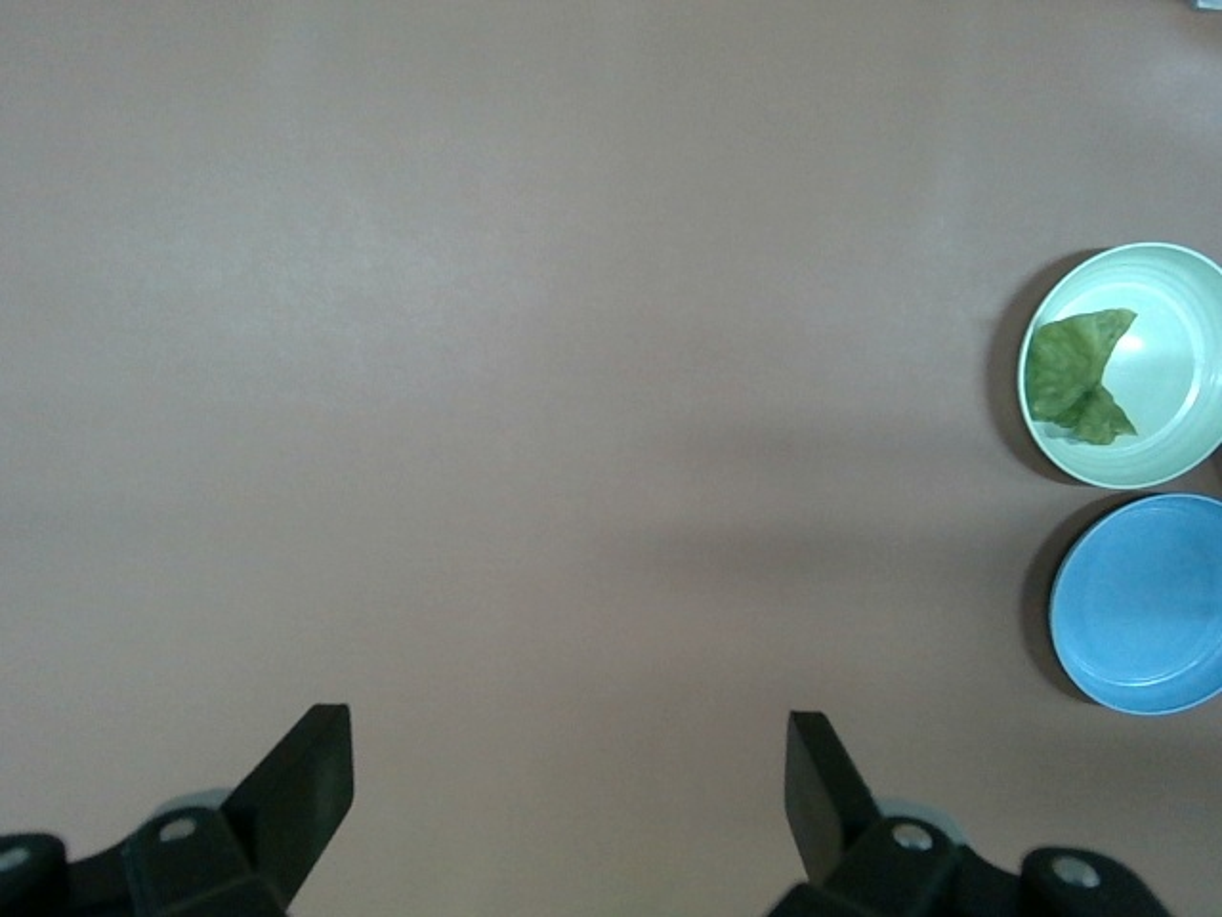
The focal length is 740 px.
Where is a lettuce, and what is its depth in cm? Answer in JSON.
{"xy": [1072, 348], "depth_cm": 58.4}
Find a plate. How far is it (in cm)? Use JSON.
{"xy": [1135, 619], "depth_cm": 64.7}
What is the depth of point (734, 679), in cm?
64.4
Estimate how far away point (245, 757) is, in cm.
63.1
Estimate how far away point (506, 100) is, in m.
0.562
